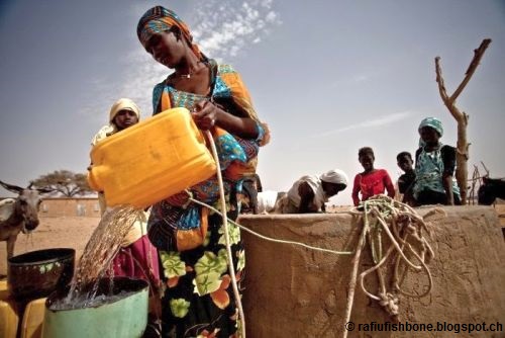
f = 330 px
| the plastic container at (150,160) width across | 0.8 ft |
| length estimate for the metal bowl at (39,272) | 1.3 ft |
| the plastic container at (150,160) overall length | 1.3 ft |
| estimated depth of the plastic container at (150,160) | 3.4 ft |
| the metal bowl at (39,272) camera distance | 5.8 ft |
